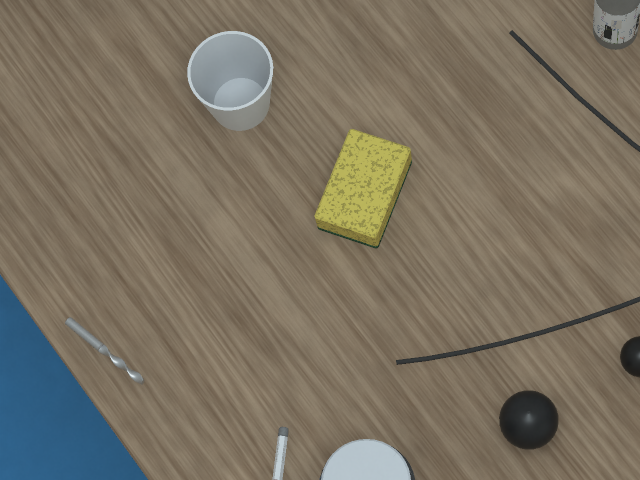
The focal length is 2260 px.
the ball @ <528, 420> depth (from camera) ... 2.1 m
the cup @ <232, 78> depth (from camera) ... 2.3 m
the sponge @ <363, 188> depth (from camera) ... 2.2 m
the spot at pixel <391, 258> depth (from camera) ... 2.3 m
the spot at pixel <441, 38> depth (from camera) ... 2.3 m
